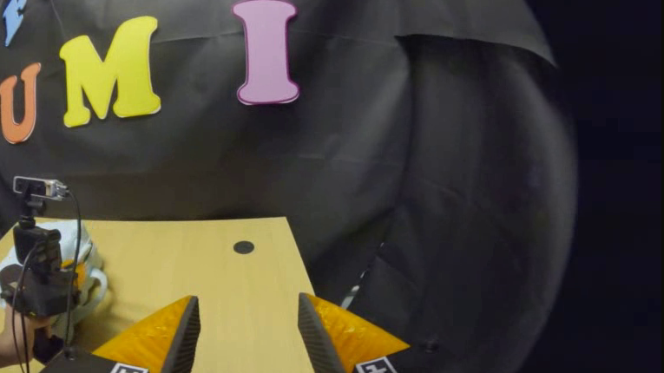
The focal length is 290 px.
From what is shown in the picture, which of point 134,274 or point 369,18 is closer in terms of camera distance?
point 134,274

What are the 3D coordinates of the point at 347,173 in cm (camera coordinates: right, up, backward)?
(5.0, 4.5, -88.1)

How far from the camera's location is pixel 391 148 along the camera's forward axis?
894 mm

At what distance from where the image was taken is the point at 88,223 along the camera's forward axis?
2.186 feet

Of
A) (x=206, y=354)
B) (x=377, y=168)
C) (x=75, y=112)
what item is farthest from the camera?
(x=377, y=168)

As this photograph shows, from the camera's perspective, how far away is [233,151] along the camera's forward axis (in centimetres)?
74.0

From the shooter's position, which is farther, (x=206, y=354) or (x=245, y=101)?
(x=245, y=101)

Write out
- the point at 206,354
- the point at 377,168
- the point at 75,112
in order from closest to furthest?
the point at 206,354 < the point at 75,112 < the point at 377,168

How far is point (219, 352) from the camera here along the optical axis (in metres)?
0.412

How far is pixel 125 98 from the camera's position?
579mm

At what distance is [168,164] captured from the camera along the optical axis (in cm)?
69.3

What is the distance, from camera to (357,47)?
730 mm

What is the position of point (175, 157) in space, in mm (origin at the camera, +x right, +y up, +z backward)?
(-419, 99, -693)

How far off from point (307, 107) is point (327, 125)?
80mm

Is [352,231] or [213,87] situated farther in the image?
[352,231]

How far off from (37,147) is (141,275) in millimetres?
590

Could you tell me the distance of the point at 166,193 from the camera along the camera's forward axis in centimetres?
72.6

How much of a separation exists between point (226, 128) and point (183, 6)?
1.355ft

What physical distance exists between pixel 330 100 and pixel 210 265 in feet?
1.938

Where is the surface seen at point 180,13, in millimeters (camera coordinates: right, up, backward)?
(-336, 527, -537)

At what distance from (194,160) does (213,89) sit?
8.94 inches

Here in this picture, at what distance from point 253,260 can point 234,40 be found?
0.648 m

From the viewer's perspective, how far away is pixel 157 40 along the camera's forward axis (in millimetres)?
547
